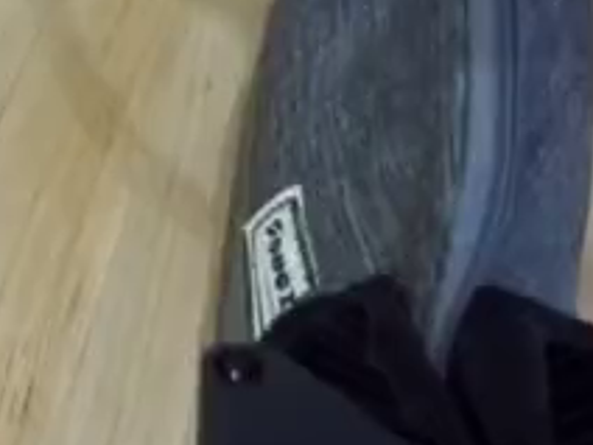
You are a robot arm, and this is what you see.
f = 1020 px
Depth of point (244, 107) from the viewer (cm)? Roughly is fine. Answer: 32 centimetres.
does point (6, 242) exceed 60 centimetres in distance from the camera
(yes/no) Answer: No.
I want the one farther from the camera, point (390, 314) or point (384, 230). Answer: Point (384, 230).
